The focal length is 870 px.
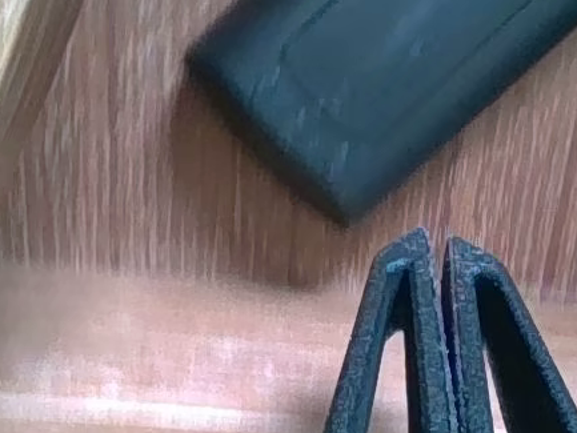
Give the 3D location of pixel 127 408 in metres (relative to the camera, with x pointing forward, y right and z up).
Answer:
(0.137, -0.025, -0.030)

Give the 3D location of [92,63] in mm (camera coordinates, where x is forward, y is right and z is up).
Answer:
(189, -40, 32)

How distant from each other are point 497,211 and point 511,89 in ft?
0.091

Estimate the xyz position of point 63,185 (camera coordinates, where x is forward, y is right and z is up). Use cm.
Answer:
(19.5, -4.9, 0.6)

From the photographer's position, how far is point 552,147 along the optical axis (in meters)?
0.194

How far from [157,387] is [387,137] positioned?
0.217 ft

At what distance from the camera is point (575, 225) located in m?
0.198

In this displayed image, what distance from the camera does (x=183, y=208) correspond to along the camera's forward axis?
19.6cm

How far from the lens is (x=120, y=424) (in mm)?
134

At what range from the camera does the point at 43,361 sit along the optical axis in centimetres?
15.0

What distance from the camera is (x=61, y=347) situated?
0.157m

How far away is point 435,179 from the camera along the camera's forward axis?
0.196 m

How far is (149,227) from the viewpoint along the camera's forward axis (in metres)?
0.197

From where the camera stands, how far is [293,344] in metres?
0.167
